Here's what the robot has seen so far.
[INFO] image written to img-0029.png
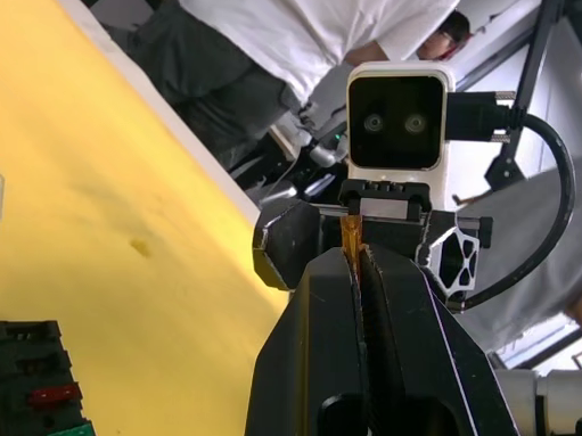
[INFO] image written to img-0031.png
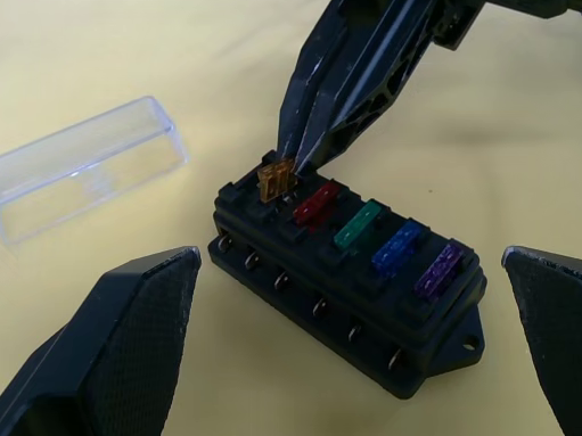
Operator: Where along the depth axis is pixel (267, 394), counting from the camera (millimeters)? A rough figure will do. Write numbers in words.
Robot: One hundred fifty millimetres
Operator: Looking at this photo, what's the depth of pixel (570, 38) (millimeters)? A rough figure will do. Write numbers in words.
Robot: Two hundred seventy-seven millimetres
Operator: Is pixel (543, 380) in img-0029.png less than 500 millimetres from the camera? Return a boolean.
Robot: True
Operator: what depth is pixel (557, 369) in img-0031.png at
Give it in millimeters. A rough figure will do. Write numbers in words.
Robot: Seventy-nine millimetres
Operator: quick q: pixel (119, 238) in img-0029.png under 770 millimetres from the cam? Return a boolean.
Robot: True
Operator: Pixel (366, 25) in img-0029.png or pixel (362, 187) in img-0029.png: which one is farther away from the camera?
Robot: Pixel (366, 25) in img-0029.png
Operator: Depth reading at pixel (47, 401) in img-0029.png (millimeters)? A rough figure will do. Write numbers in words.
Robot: One hundred seventy-four millimetres
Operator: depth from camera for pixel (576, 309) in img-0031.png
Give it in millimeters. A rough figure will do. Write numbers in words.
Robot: Seventy-four millimetres
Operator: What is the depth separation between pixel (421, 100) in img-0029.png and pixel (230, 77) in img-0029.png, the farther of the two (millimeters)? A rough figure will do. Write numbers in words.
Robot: Seven hundred seventy-four millimetres
